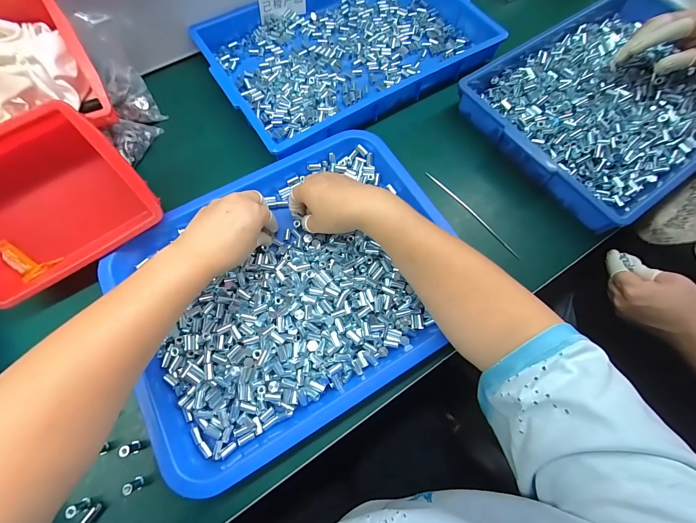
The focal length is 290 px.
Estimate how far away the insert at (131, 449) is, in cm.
29.9
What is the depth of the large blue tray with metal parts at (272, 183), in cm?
34.4
